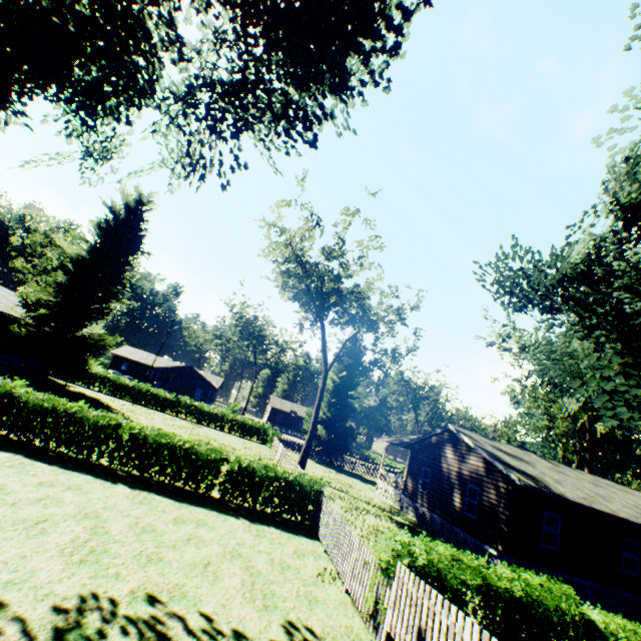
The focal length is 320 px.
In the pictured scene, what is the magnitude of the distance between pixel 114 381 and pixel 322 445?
24.7 metres

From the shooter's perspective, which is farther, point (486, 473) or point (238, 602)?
point (486, 473)

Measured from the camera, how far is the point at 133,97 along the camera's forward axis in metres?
13.0

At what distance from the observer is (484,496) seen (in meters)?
17.4

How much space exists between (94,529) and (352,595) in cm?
683

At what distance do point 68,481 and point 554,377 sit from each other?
23.3 m

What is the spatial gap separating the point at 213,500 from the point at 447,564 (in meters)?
9.14

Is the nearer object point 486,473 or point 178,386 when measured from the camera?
point 486,473

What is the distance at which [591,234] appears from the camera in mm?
14094

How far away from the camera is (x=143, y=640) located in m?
5.23

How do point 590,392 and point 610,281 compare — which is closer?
point 610,281

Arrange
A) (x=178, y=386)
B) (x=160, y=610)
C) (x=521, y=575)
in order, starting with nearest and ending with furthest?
(x=160, y=610) < (x=521, y=575) < (x=178, y=386)

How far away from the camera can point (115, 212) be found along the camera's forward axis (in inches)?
1234

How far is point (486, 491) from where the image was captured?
17422 millimetres

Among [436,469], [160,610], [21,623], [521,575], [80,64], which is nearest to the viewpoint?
[21,623]

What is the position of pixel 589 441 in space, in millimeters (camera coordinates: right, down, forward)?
(27558, 12368, 32844)

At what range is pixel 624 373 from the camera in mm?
17906

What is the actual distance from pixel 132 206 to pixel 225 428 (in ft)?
83.5

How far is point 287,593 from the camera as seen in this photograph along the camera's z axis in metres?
8.00

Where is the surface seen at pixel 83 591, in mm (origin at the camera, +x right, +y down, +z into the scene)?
(-4316, 4936, 5840)

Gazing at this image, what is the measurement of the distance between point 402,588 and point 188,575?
15.8 ft

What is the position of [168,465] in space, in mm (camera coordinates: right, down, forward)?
(-5959, 5683, 12586)

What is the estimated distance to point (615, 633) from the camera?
764cm
